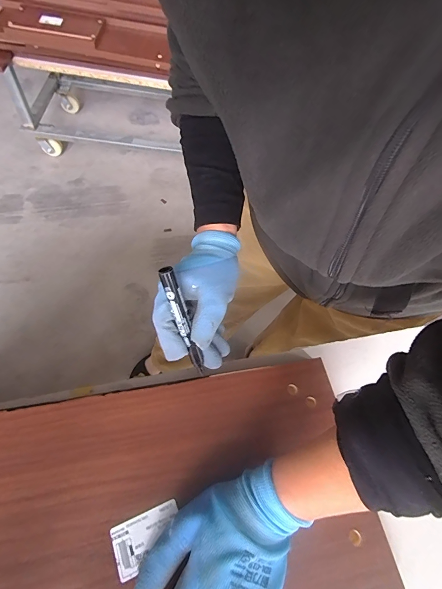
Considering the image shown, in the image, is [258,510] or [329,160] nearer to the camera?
[329,160]

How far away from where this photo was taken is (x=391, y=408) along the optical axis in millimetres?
223

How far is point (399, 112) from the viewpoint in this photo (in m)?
0.165

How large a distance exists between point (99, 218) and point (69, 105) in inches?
32.95

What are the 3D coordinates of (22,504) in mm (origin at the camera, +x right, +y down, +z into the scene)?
(-178, 189, 290)

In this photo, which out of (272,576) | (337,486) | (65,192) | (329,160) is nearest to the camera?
(329,160)

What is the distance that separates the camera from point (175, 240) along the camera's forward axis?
1465mm

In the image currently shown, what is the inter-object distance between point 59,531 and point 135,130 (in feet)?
6.685

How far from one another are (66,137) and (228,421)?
5.520 ft

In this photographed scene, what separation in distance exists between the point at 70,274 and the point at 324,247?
1303 millimetres

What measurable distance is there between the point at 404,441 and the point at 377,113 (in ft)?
0.651

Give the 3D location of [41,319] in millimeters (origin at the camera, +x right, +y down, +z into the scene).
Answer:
(-666, 93, 1197)

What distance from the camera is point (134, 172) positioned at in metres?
1.662

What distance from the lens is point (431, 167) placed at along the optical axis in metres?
0.161

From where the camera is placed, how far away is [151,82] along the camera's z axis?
119.3 centimetres

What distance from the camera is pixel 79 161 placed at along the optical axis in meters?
1.664

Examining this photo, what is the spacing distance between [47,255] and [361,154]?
1.433 meters

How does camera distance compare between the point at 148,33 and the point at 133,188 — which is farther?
the point at 133,188

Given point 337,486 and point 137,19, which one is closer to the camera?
point 337,486

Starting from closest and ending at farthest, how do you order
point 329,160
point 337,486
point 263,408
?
1. point 329,160
2. point 337,486
3. point 263,408

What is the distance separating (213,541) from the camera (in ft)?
0.832

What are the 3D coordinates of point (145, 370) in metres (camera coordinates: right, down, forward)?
(-0.260, 0.261, 1.114)

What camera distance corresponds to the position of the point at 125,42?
3.391 ft
